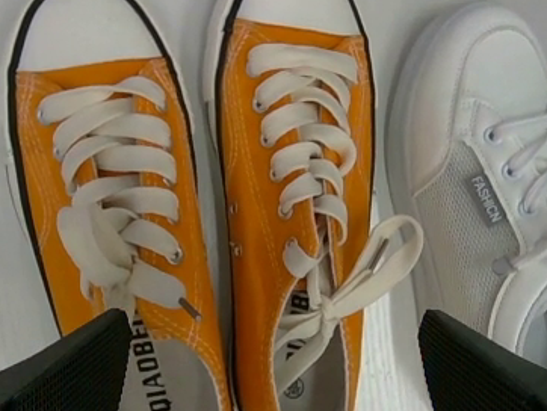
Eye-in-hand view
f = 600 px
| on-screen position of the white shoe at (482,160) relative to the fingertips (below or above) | Above. |
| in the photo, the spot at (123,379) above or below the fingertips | Below. |
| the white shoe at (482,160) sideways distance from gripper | 100 mm to the right. |
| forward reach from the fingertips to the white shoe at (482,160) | 139 mm. |
